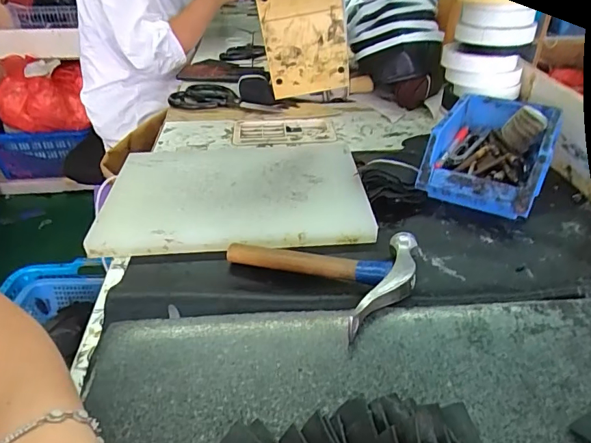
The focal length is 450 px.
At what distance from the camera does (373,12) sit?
0.734 meters

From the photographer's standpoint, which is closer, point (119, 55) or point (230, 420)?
point (230, 420)

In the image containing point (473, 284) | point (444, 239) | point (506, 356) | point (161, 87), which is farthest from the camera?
point (161, 87)

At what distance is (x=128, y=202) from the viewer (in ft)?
1.644

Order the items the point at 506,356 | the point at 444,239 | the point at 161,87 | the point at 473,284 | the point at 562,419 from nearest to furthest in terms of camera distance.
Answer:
the point at 562,419
the point at 506,356
the point at 473,284
the point at 444,239
the point at 161,87

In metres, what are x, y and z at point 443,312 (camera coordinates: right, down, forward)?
(0.119, 0.073, 0.361)

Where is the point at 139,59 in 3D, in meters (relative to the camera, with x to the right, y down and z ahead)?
(-0.338, -0.351, 0.974)

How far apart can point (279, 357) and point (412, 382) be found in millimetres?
96

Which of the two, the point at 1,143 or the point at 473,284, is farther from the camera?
the point at 1,143

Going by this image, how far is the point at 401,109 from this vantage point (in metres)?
0.705

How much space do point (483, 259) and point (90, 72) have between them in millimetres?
1085

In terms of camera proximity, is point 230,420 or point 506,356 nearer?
point 230,420

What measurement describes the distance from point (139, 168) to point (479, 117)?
436 millimetres

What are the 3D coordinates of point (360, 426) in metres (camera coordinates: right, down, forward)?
(0.038, 0.119, 0.261)

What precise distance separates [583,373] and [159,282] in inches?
13.66

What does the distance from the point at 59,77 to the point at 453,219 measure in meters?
1.662

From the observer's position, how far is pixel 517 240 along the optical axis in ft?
1.498

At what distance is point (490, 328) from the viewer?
13.70 inches

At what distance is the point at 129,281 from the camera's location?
1.365ft

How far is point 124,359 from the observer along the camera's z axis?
1.084ft

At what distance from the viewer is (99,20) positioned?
1111 mm

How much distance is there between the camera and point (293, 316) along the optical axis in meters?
0.367

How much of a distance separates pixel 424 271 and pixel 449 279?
0.024m
